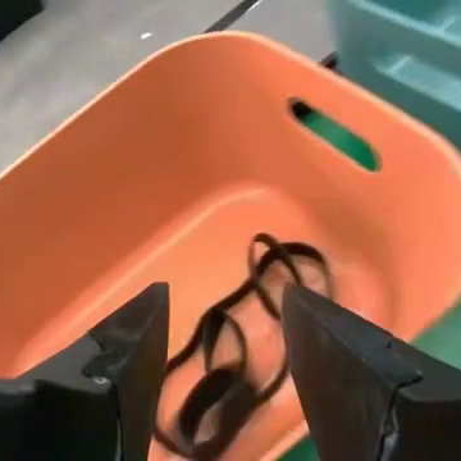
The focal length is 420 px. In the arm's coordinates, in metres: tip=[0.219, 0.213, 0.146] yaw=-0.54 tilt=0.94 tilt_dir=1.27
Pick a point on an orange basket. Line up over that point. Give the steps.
Orange basket: pixel (185, 167)
Going straight down, the gripper lands at: (287, 402)
Offset right in the picture ≈ -0.043 m
Offset up in the picture ≈ 0.146 m
Picture right, in the arm's axes = (cos(yaw), sin(yaw)) = (cos(-0.54), sin(-0.54)) = (0.858, -0.514)
Picture up, in the arm's axes = (-sin(yaw), cos(yaw)) = (0.514, 0.858)
Move = offset right × picture right + offset up × picture up = -0.043 × (0.858, -0.514) + 0.146 × (0.514, 0.858) = (0.038, 0.147) m
New position = tip + move = (0.219, 0.213) + (0.038, 0.147) = (0.257, 0.360) m
Distance to move = √(0.038² + 0.147²) = 0.152 m
Lined up before moving (within 0.02 m)? 0.152 ≥ 0.02, so no
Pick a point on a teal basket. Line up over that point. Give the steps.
Teal basket: pixel (452, 56)
Going straight down, the gripper lands at: (287, 402)
Offset right in the picture ≈ 0.098 m
Offset up in the picture ≈ 0.113 m
Picture right, in the arm's axes = (cos(yaw), sin(yaw)) = (cos(-0.54), sin(-0.54)) = (0.858, -0.514)
Picture up, in the arm's axes = (-sin(yaw), cos(yaw)) = (0.514, 0.858)
Move = offset right × picture right + offset up × picture up = 0.098 × (0.858, -0.514) + 0.113 × (0.514, 0.858) = (0.142, 0.047) m
New position = tip + move = (0.219, 0.213) + (0.142, 0.047) = (0.361, 0.260) m
Distance to move = √(0.142² + 0.047²) = 0.150 m
Lined up before moving (within 0.02 m)? 0.150 ≥ 0.02, so no
